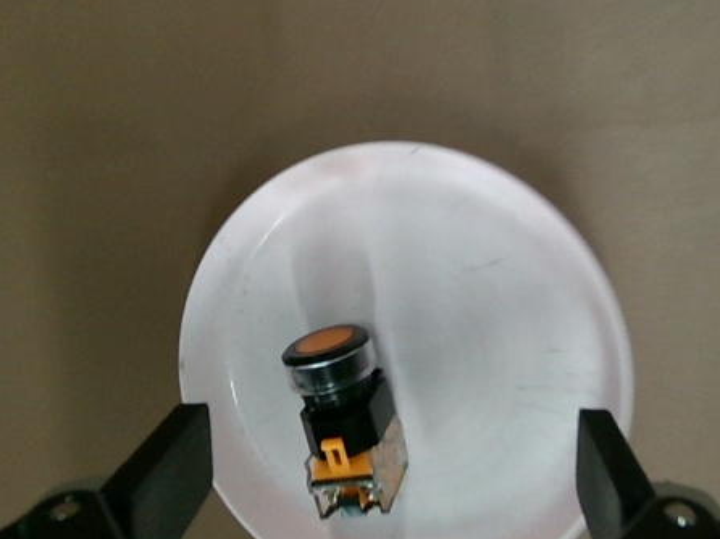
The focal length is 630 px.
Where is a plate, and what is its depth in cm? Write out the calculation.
Pixel: (414, 241)
Opposite edges: (180, 361), (630, 361)
Span in pixels = 630 - 180 = 450 px
Actual span ≈ 18.5 cm
Distance from the camera = focal length × actual span / span in pixels = 630 × 18.5 / 450 = 25.9 cm
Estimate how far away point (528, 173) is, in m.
0.254
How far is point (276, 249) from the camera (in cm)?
26.9
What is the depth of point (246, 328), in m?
0.272
